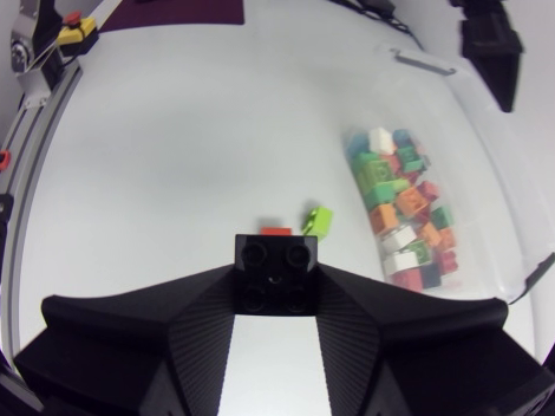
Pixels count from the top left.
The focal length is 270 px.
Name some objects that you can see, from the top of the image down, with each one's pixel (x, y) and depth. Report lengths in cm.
white toy block: [382, 142], 29.3 cm
green toy block: [361, 158], 34.4 cm
lime green toy block: [410, 161], 24.6 cm
green toy block: [377, 171], 31.3 cm
green toy block: [398, 186], 27.3 cm
red toy block: [429, 189], 22.2 cm
green toy block: [383, 193], 30.5 cm
orange toy block: [410, 201], 25.4 cm
green toy block: [441, 218], 20.9 cm
orange toy block: [383, 219], 31.1 cm
green toy block: [318, 221], 29.5 cm
orange toy block: [429, 233], 22.8 cm
white toy block: [398, 239], 28.1 cm
orange toy block: [448, 242], 20.1 cm
green toy block: [419, 247], 24.3 cm
white toy block: [398, 261], 28.4 cm
red toy block: [446, 264], 20.3 cm
red toy block: [410, 279], 26.1 cm

